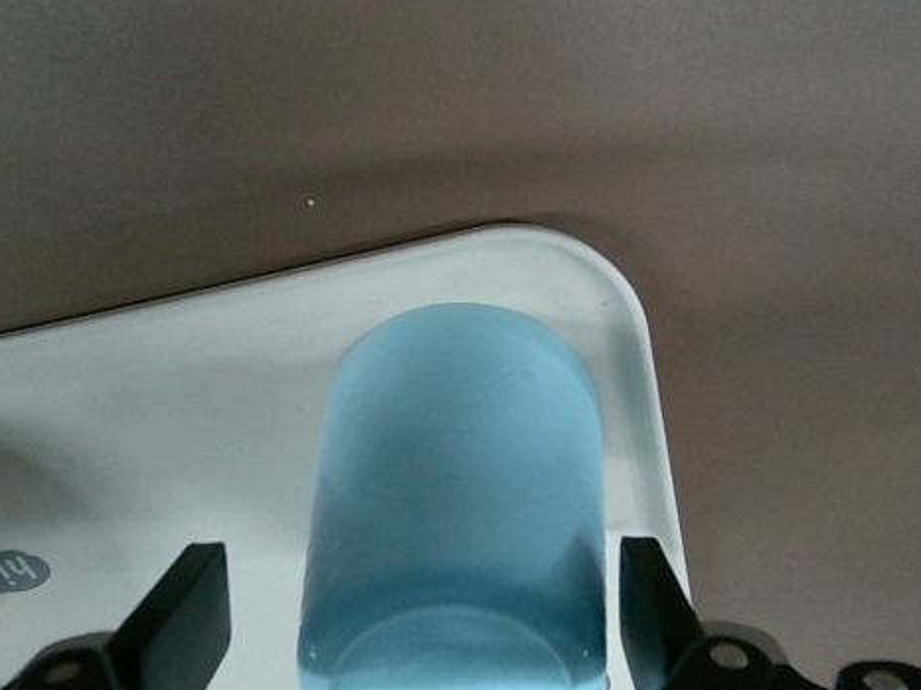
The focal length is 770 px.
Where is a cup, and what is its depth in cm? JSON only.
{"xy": [453, 505], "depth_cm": 13.8}
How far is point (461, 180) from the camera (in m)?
0.187
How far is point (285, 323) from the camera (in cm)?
20.0
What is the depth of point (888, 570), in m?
0.237
